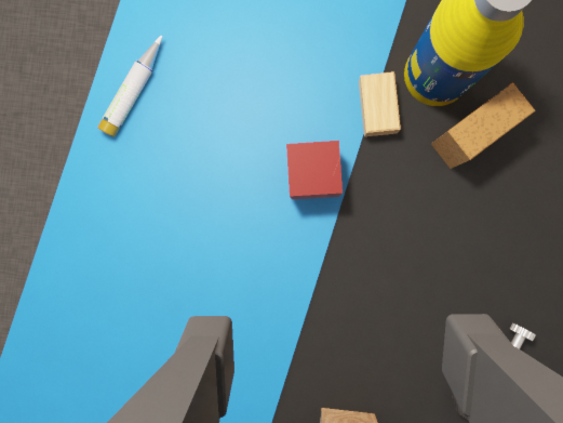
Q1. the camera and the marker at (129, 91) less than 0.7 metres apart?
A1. yes

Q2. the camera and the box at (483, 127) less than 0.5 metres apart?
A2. yes

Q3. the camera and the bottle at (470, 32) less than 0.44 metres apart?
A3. yes

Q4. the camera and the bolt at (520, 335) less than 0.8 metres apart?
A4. yes

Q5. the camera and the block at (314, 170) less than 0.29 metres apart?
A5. no

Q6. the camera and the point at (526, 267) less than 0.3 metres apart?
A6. no

